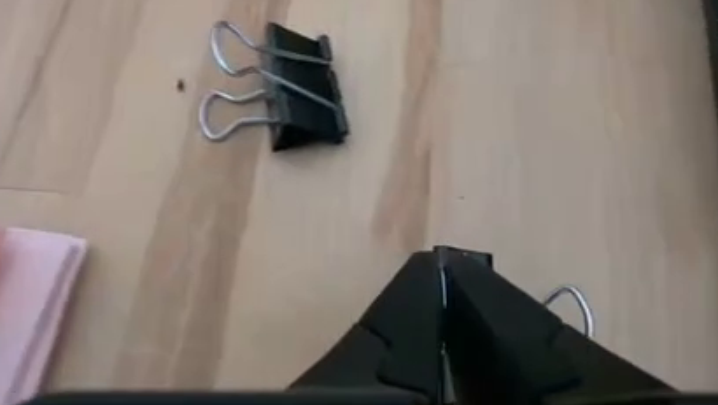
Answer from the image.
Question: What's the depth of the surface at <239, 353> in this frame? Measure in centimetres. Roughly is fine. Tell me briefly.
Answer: The estimated depth of the surface at <239, 353> from the camera is 14 centimetres.

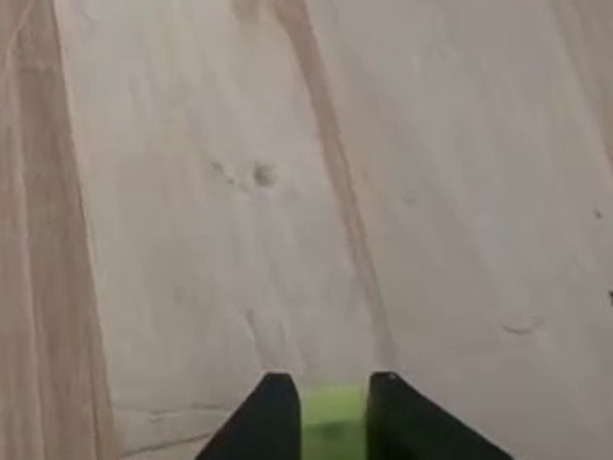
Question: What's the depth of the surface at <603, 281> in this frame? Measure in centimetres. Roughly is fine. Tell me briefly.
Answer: The estimated depth of the surface at <603, 281> from the camera is 12 centimetres.

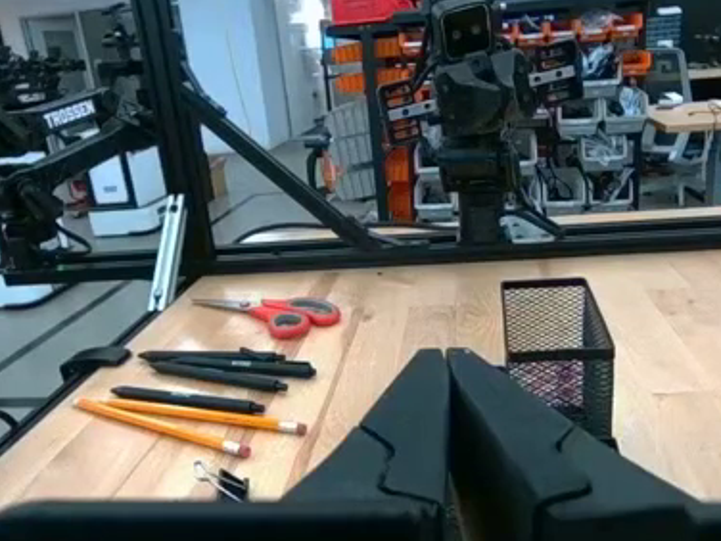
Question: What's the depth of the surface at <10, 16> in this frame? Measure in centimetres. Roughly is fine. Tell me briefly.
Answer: The estimated depth of the surface at <10, 16> from the camera is 447 centimetres.

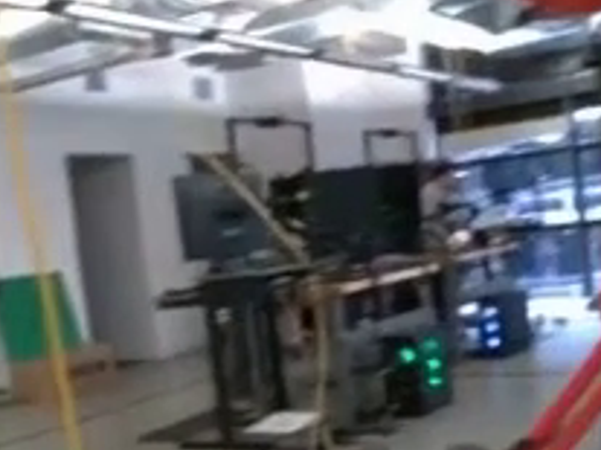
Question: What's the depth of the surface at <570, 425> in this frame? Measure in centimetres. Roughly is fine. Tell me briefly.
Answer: The estimated depth of the surface at <570, 425> from the camera is 59 centimetres.

